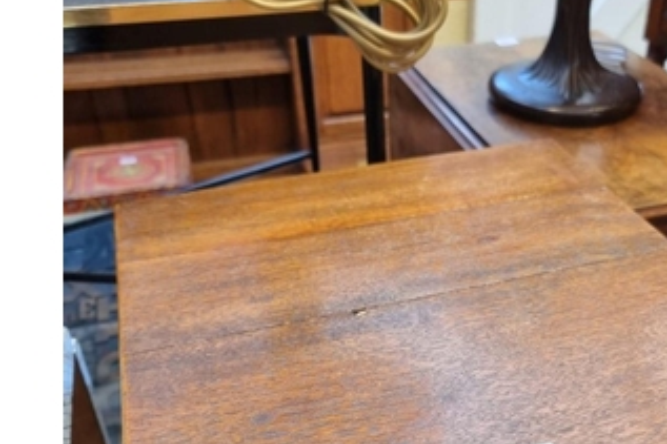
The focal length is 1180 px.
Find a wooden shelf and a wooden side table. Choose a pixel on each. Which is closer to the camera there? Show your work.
Wooden shelf: pixel (175, 66), depth ≈ 194.0 cm
Wooden side table: pixel (651, 163), depth ≈ 116.6 cm
Compare the depths: 116.6 < 194.0
Closer: wooden side table
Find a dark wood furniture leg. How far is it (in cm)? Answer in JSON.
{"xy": [373, 102], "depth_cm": 122.0}
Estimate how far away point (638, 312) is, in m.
0.790
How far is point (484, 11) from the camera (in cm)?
209.0
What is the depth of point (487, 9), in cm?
209.0
